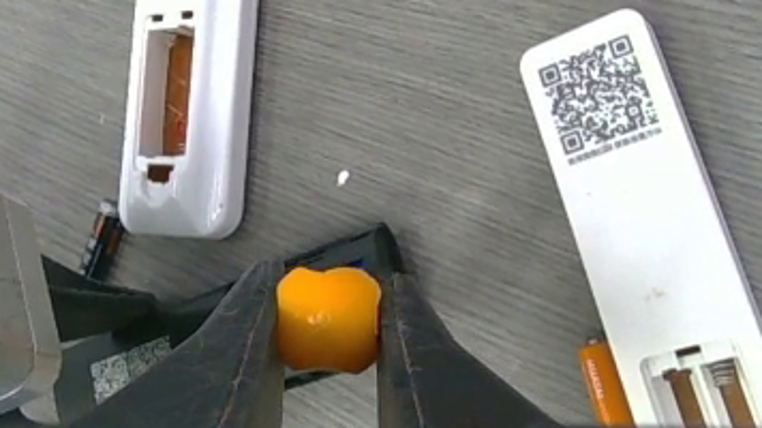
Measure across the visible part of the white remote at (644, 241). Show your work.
Physical size: about 3.5 cm
Edge pixels: (585, 263), (720, 214)
Size in the image = sqrt((720 - 585)^2 + (263 - 214)^2) = 144 px
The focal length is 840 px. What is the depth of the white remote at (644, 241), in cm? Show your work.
Distance = focal length * physical size / size in the image = 840 * 3.5 / 144 = 20.4 cm
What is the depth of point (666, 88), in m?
0.21
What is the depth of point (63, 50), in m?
0.35
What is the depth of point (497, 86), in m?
0.26
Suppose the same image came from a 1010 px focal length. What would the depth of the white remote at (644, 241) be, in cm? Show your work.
Distance = focal length * physical size / size in the image = 1010 * 3.5 / 144 = 24.5 cm
